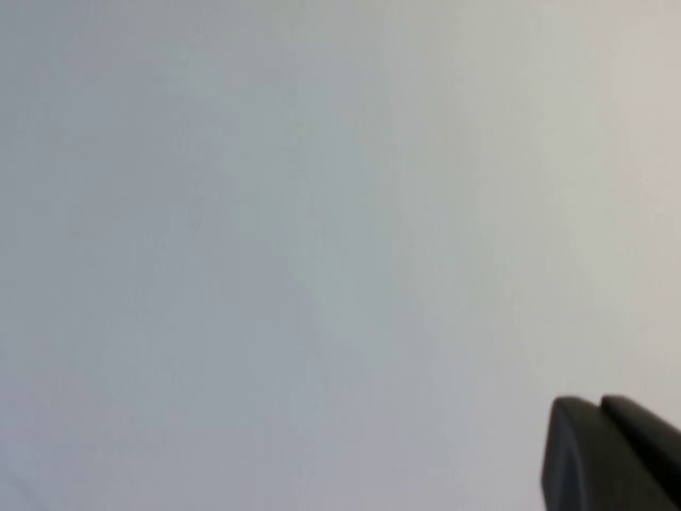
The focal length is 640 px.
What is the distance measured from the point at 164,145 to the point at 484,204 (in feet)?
0.83

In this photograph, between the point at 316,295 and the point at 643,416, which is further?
the point at 316,295

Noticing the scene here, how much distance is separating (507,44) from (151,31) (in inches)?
10.63

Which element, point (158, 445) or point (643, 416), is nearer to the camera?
point (643, 416)

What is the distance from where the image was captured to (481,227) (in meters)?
0.51

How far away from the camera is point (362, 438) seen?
516 mm

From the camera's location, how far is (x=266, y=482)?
51.7 centimetres

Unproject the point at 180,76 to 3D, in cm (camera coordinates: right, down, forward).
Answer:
(-11.5, -14.3, 49.2)

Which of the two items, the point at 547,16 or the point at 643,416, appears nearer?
the point at 643,416

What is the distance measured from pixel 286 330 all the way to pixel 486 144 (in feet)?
0.70

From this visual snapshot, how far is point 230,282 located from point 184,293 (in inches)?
1.51

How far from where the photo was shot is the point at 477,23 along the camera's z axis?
492 millimetres

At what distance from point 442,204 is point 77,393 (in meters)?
0.32

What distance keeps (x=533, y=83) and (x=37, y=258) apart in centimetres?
40.8

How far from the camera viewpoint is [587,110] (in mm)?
498

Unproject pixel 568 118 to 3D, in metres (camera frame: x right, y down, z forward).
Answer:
(0.183, -0.112, 0.499)

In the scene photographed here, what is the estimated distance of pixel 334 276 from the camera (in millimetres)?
507

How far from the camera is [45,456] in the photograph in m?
0.51

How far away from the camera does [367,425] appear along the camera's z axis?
51.5cm

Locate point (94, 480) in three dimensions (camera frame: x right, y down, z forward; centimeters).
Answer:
(-18.7, 17.2, 51.0)

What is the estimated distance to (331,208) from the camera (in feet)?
1.65
